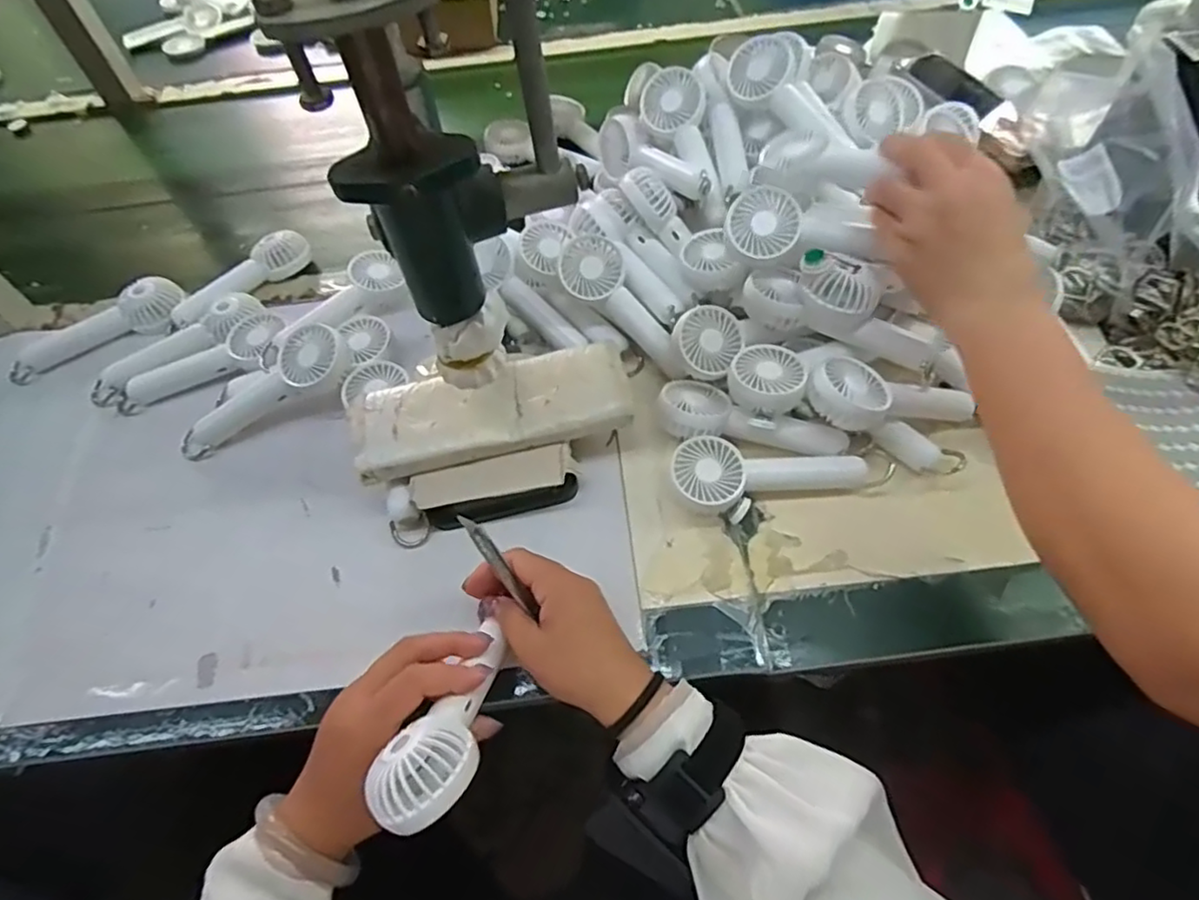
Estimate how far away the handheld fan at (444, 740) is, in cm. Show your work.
Endpoints: (507, 645), (372, 817)
Actual span: about 12.5 cm
Span in the image = sqrt((507 - 372)^2 + (817 - 645)^2) = 219 px
Focal length: about 650 px
Distance = focal length * actual span / span in the image = 650 * 12.5 / 219 = 37.1 cm
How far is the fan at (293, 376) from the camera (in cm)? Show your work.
Endpoints: (181, 448), (349, 351)
Actual span: about 16.7 cm
Span in the image = sqrt((349 - 181)^2 + (448 - 351)^2) = 194 px
Distance = focal length * actual span / span in the image = 650 * 16.7 / 194 = 56.0 cm
